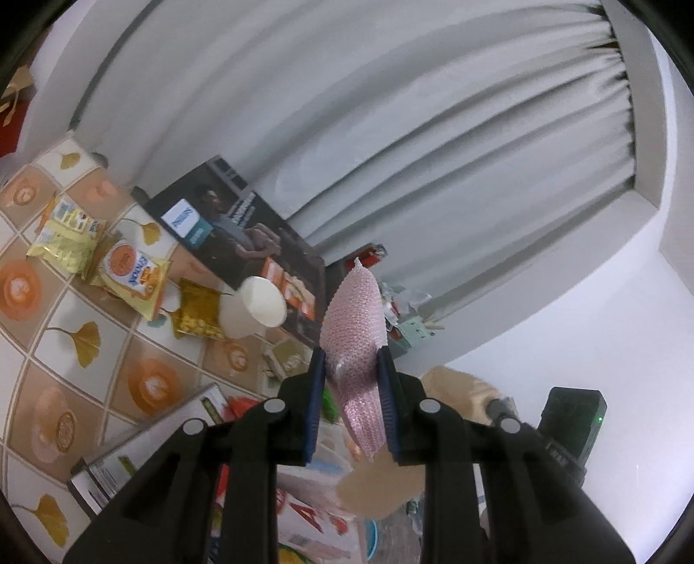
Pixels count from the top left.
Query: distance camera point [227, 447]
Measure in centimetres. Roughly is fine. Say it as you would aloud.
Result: Six centimetres.
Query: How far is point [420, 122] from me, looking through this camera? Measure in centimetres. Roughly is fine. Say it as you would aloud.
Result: Seventy-five centimetres.
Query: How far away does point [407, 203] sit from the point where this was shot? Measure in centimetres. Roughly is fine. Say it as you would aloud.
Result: One hundred five centimetres.
